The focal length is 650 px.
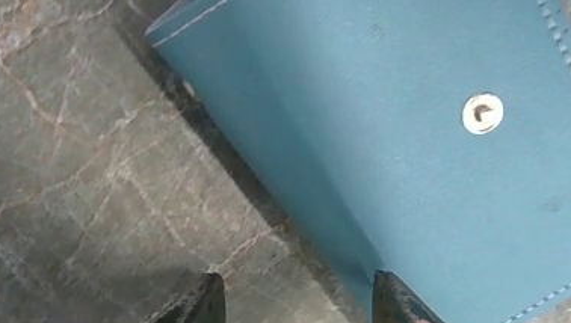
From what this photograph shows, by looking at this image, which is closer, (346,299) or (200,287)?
(200,287)

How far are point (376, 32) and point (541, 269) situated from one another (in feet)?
0.224

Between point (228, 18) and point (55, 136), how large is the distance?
0.147ft

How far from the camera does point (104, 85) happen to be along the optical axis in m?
0.145

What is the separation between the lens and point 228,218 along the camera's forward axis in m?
0.156

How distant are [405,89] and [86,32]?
69 mm

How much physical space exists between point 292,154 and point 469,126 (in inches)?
1.54

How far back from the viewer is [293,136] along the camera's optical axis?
14.0 cm

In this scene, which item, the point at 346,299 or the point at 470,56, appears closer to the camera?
the point at 470,56

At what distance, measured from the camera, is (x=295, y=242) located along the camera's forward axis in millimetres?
164

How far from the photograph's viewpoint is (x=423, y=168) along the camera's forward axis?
0.143 metres

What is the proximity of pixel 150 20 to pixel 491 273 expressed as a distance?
0.097 metres

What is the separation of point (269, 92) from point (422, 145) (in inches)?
1.38

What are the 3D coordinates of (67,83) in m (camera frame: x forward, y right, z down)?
(0.141, -0.046, -0.016)

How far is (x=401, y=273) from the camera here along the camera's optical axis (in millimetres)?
148

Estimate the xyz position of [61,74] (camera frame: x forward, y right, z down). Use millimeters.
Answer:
(141, -47, -18)

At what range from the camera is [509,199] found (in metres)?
0.147

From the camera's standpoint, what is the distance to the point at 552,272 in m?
0.151

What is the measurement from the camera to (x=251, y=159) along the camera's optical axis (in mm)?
146

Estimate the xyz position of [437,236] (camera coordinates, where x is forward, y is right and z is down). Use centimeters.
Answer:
(14.7, 3.5, 1.7)
